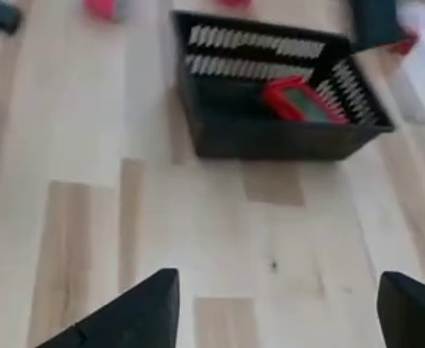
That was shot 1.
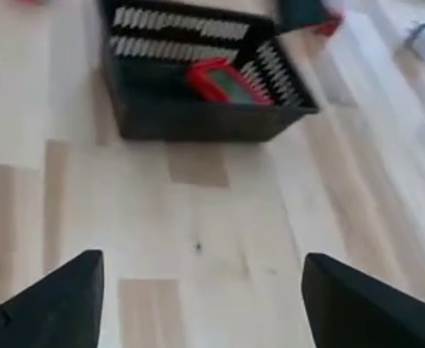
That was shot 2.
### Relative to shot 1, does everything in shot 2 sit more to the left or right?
left

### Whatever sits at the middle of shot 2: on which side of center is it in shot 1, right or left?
right

